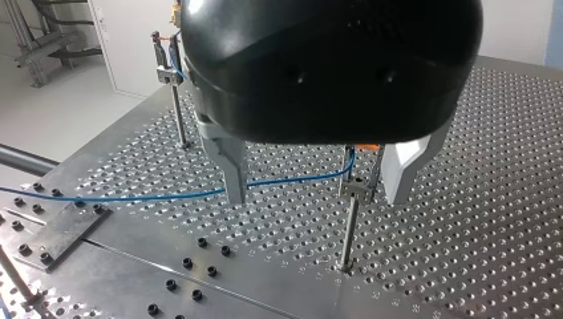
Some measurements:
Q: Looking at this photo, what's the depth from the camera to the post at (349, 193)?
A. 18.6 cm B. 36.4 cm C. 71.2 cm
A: B
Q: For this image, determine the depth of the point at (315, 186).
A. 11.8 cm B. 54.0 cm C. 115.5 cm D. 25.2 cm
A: B
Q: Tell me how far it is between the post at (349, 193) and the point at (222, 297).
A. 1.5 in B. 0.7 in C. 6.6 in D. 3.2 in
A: C
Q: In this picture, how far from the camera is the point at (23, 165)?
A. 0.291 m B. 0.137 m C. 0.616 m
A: C
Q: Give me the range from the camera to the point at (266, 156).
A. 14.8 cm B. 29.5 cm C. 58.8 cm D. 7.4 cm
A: C
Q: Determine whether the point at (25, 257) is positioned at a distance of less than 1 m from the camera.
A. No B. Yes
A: B
